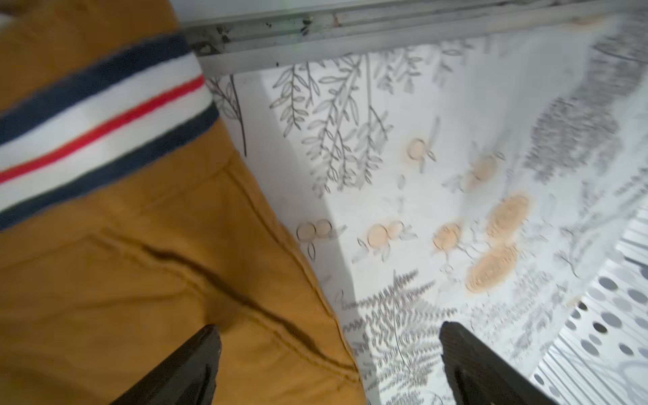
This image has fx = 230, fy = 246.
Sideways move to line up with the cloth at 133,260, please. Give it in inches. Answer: left by 2.6
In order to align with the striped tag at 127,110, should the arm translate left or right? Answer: left
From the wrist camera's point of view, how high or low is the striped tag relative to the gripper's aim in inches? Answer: up by 3.2
